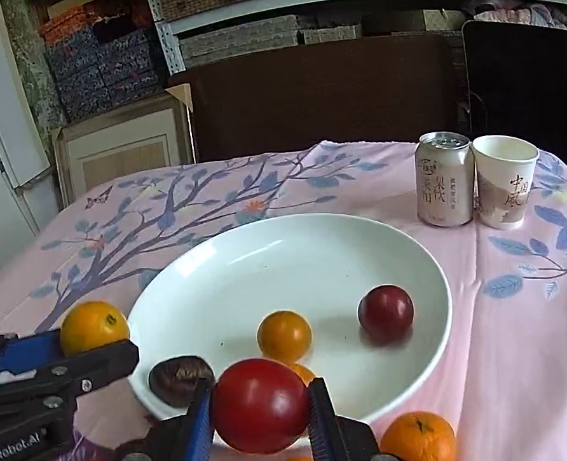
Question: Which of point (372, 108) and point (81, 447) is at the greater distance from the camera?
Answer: My answer is point (372, 108).

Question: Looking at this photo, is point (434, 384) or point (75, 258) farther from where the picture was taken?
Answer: The more distant is point (75, 258).

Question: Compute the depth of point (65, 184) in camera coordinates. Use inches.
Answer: I'd estimate 56 in.

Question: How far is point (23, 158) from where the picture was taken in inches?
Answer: The depth is 52 in.

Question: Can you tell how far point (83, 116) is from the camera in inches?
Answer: About 58 in.

